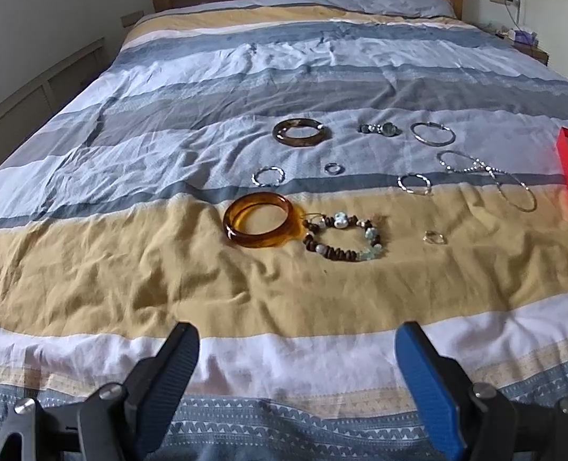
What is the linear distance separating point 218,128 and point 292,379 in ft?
1.34

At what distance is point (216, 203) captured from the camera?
36.8 cm

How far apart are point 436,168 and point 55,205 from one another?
1.783 feet

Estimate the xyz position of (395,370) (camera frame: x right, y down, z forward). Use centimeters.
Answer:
(7.7, 9.8, 20.3)

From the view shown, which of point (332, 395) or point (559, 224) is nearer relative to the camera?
point (332, 395)

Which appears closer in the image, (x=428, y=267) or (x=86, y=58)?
(x=428, y=267)

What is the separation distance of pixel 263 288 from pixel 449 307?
0.519 ft

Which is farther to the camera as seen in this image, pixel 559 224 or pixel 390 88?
pixel 390 88

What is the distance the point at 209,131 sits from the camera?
1.629ft

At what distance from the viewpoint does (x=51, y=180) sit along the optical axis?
0.46 meters

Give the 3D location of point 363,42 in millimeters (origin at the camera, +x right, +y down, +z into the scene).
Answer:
(239, -585, 861)

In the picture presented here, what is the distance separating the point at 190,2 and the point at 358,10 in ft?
3.22

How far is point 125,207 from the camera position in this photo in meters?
0.38

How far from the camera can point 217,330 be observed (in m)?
0.25

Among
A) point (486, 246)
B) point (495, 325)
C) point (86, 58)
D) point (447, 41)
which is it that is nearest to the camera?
point (495, 325)

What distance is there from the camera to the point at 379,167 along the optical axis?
1.249 ft

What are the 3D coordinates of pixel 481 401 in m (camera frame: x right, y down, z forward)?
(0.050, 0.044, 0.063)

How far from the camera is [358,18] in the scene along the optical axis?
1.18 m

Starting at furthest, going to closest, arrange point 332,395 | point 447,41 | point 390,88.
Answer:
point 447,41
point 390,88
point 332,395

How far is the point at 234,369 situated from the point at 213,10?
1.61m

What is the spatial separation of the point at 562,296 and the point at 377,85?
1.657 ft

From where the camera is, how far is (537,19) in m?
1.23

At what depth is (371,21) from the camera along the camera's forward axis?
3.706ft
